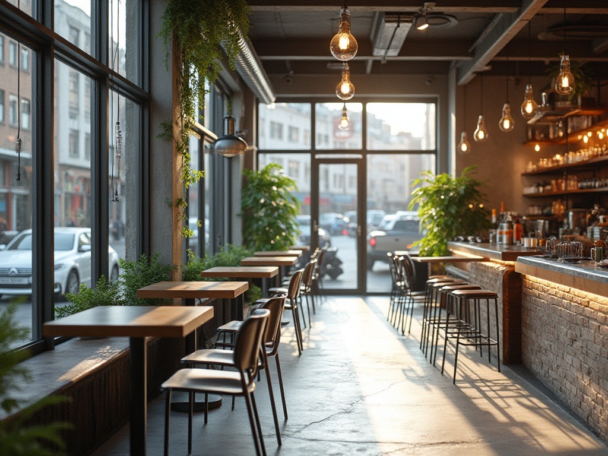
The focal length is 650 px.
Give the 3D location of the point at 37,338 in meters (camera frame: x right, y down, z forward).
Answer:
(-1.68, 0.70, 4.21)

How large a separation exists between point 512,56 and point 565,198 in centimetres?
244

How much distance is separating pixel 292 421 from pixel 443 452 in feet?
3.37

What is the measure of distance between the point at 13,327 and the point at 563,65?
4.76 metres

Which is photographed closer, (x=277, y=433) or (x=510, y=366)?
(x=277, y=433)

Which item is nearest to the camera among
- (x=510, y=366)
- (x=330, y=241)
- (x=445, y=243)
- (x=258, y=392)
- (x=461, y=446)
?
(x=461, y=446)

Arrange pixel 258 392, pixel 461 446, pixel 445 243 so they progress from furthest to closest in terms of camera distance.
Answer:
pixel 445 243, pixel 258 392, pixel 461 446

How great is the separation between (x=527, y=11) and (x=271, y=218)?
507 cm

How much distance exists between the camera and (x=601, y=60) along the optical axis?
28.4ft

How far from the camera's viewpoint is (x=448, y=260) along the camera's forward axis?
704 centimetres

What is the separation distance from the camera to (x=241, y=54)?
752 cm

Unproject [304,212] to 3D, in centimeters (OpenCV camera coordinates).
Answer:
(2, -28, 1159)

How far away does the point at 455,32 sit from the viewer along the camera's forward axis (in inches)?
354

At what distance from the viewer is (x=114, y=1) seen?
219 inches

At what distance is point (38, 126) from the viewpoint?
4.25 meters

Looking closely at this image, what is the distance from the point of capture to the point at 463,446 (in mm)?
3640

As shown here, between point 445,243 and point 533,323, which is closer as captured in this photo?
point 533,323

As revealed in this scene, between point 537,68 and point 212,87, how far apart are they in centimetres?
515

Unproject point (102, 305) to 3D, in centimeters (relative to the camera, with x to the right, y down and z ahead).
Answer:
(-141, 54, 463)

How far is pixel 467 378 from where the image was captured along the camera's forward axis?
17.5 ft

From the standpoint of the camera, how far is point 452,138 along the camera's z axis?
1051cm

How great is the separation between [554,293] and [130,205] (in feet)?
12.1
